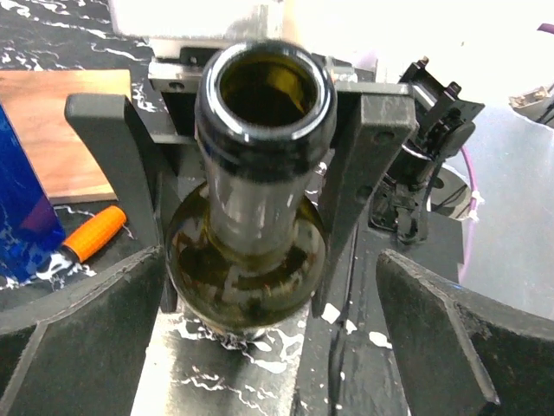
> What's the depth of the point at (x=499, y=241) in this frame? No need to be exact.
46cm
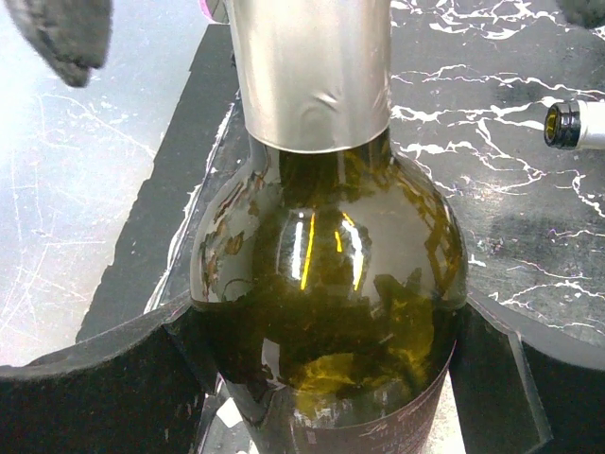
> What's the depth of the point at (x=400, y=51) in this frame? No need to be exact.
38cm
